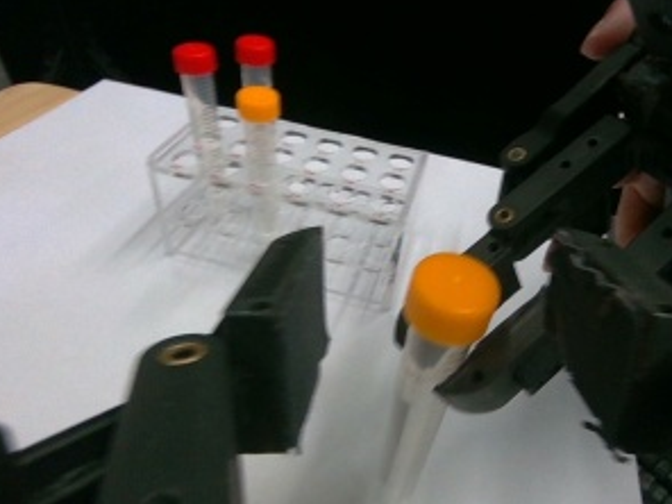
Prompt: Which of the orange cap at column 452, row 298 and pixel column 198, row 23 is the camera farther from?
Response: pixel column 198, row 23

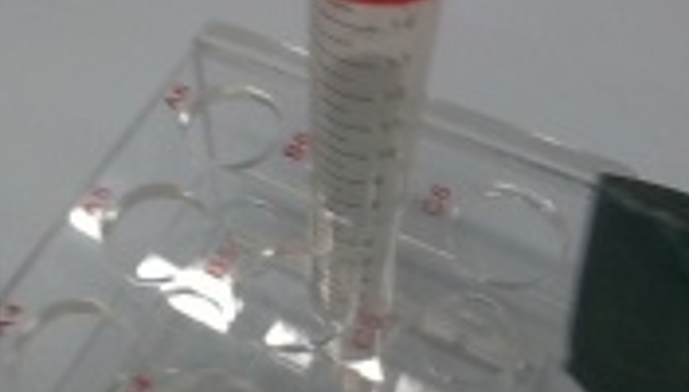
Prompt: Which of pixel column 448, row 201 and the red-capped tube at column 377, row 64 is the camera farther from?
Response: pixel column 448, row 201

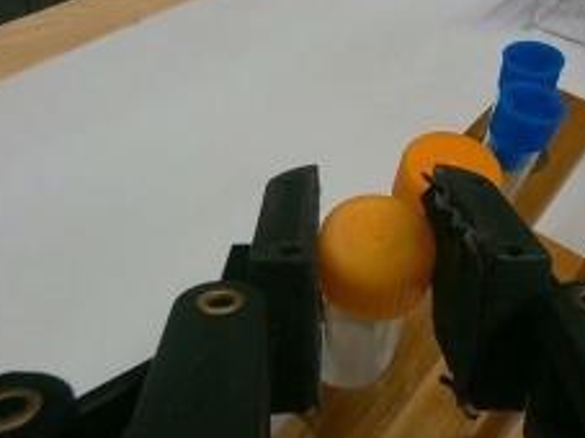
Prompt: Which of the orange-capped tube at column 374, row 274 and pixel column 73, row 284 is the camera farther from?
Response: pixel column 73, row 284

